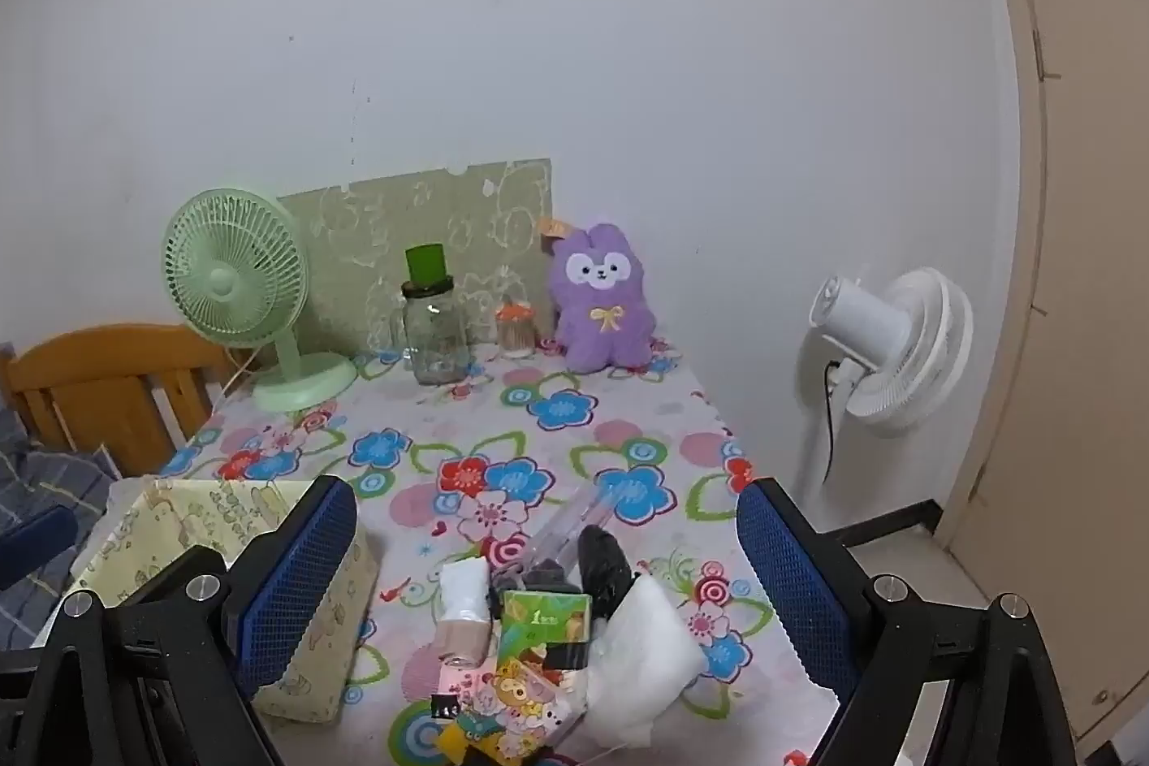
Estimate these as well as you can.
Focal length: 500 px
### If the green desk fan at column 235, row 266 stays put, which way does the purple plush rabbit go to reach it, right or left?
Left

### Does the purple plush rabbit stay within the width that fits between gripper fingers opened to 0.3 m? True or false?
True

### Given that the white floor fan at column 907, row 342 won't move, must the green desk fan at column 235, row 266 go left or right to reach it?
Right

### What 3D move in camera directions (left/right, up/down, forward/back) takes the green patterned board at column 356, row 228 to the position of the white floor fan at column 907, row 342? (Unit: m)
Right: 0.859 m, down: 0.181 m, back: 0.116 m

